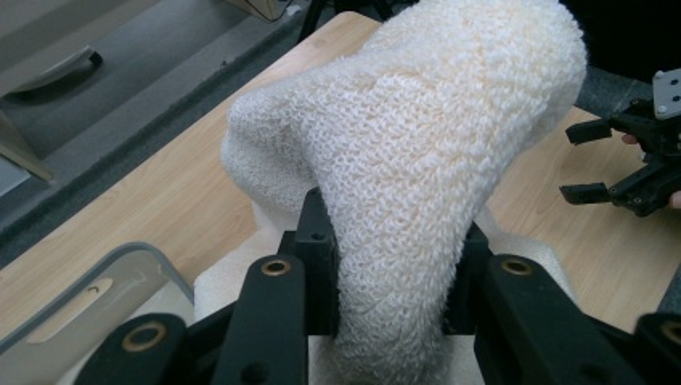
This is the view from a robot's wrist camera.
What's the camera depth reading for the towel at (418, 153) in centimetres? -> around 7.7 cm
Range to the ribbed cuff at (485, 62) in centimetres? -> can't see any ribbed cuff
